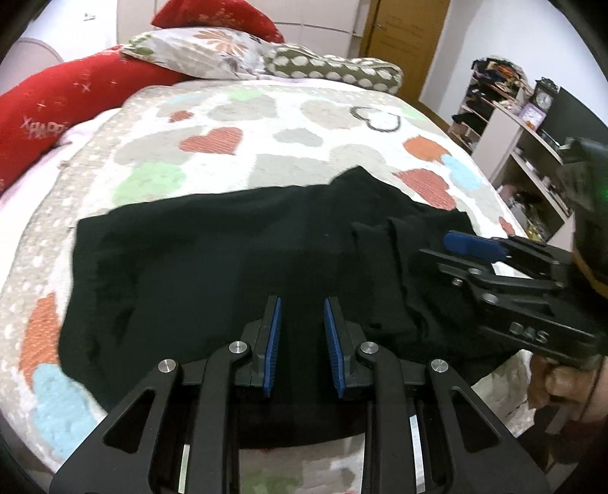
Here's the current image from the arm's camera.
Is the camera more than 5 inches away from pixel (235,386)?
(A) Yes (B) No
B
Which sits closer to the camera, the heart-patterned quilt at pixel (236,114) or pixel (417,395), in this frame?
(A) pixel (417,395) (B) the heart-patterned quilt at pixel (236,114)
A
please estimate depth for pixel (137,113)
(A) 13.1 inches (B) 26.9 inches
A
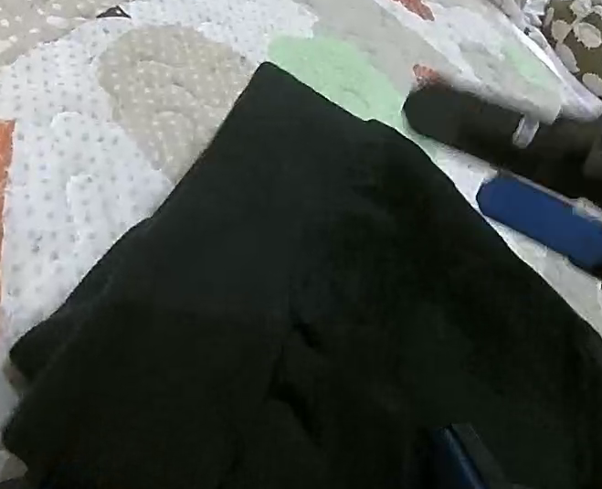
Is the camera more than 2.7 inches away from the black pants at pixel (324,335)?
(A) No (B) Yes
B
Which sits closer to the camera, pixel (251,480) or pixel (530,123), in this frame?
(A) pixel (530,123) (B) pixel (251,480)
B
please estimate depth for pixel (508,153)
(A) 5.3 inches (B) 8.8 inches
A
